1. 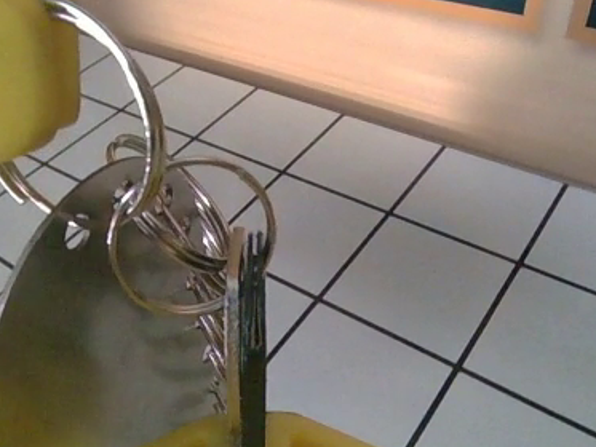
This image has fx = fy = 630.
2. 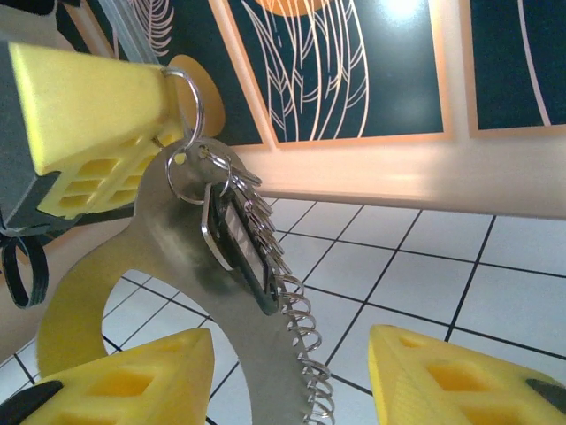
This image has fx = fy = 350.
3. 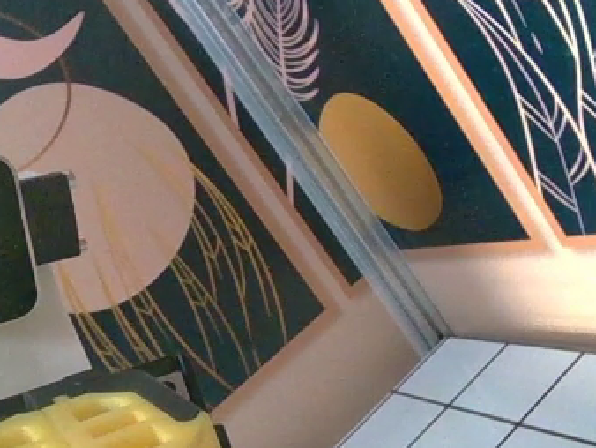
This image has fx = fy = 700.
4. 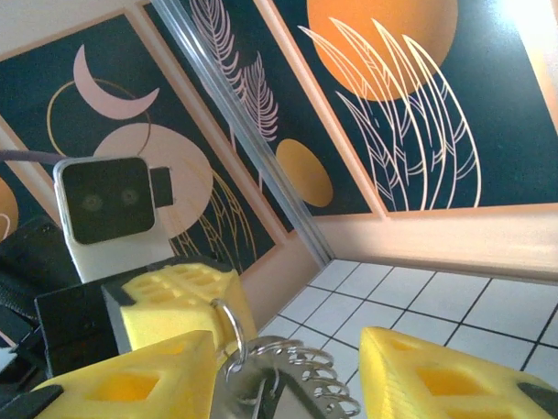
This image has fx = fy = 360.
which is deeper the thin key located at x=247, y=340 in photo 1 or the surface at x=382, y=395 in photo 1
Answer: The farther one is the surface at x=382, y=395 in photo 1.
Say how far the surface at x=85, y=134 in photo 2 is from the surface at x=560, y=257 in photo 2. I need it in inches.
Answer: I'd say 18.4 inches.
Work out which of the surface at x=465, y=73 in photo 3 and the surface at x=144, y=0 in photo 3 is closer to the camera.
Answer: Looks like the surface at x=465, y=73 in photo 3.
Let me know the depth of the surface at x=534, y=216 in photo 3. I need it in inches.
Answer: About 25.8 inches from the camera.
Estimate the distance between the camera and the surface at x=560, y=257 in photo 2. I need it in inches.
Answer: 15.1 inches or so.
